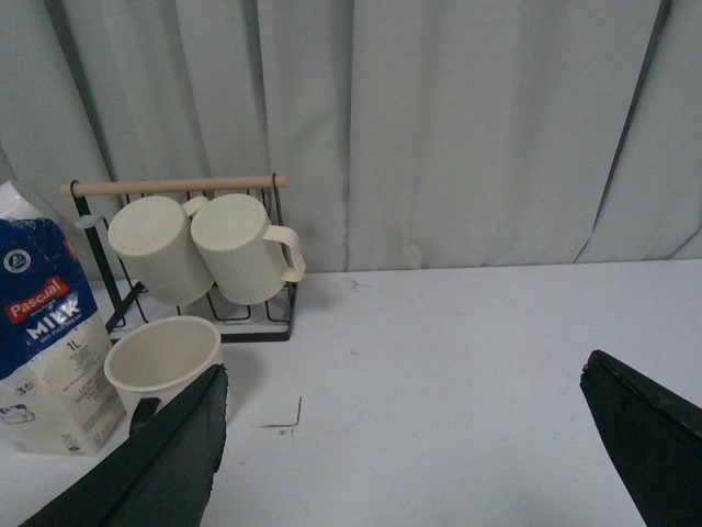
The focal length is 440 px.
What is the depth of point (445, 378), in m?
0.45
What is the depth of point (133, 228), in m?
0.41
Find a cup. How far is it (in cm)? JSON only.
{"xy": [161, 355], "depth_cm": 41.9}
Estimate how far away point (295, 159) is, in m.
0.52
